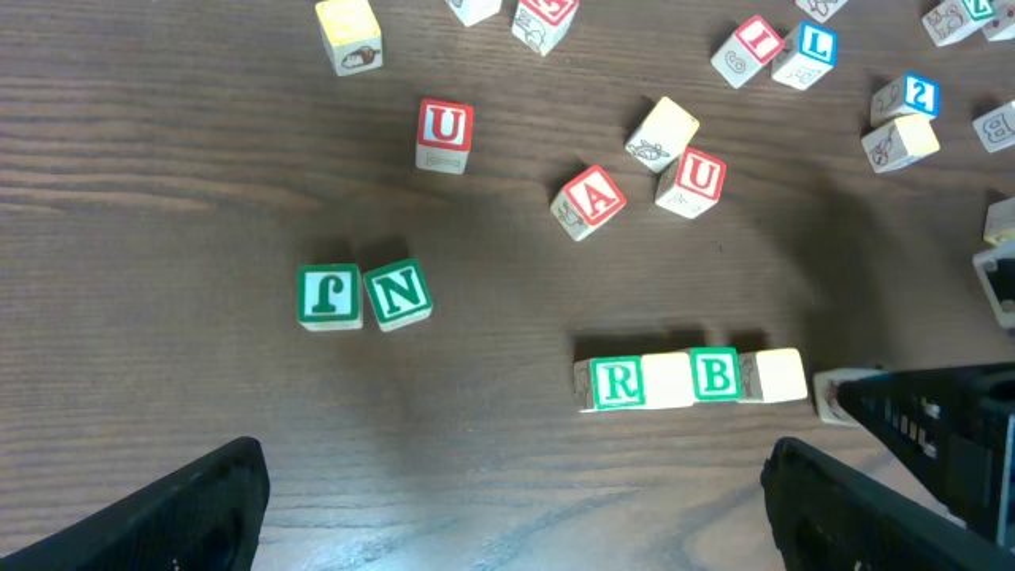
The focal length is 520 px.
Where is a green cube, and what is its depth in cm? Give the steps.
Pixel: (329, 291)
Opposite edges: (327, 266), (330, 331)
Apparent span = √((330 - 327)² + (331 - 266)²) = 65 px
True span ≈ 3.3 cm
Distance from the camera = focal length · true span / apparent span = 520 · 3.3 / 65 = 26.4 cm
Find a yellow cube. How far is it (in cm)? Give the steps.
Pixel: (351, 30)
Opposite edges: (325, 40), (379, 28)
Apparent span = √((379 - 325)² + (40 - 28)²) = 55 px
True span ≈ 3.2 cm
Distance from the camera = focal length · true span / apparent span = 520 · 3.2 / 55 = 30.3 cm
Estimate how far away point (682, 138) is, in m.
0.324
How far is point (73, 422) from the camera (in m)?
0.253
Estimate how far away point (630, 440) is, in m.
0.307
